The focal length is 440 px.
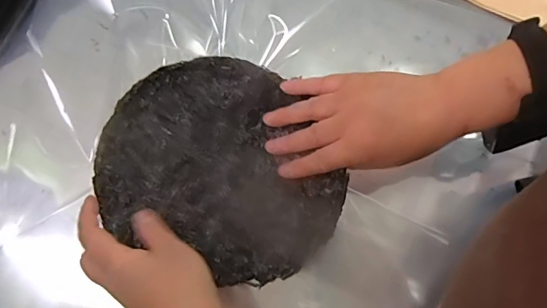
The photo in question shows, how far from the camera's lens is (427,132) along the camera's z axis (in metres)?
0.33

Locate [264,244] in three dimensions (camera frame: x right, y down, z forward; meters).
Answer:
(-0.007, 0.072, 0.349)

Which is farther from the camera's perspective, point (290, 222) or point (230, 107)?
point (230, 107)

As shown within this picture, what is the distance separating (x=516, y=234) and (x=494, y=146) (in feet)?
0.49

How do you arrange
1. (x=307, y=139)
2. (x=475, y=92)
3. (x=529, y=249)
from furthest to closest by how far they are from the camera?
(x=307, y=139), (x=475, y=92), (x=529, y=249)

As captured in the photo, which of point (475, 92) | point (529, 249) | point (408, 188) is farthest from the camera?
point (408, 188)

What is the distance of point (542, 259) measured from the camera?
0.22 meters

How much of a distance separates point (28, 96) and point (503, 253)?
1.567ft

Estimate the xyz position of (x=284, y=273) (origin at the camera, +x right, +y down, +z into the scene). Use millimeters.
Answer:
(8, 93, 339)

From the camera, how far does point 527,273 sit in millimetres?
222

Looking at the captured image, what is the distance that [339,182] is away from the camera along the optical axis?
360 mm

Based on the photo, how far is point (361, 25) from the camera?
0.50 metres

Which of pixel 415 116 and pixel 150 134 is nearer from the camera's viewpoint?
pixel 415 116

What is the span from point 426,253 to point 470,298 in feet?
0.52

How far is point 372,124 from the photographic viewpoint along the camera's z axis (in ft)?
1.10

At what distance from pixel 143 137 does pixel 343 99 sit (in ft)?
0.58

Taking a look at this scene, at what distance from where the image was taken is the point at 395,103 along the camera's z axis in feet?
1.11

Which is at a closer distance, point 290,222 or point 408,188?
point 290,222

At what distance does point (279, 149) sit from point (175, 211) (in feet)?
0.34

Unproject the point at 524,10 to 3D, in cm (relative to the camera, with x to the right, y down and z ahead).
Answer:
(28.3, -16.2, 49.1)

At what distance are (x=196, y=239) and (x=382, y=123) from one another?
179 mm

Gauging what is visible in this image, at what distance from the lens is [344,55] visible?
504 mm

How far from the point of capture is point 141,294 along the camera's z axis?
0.32m
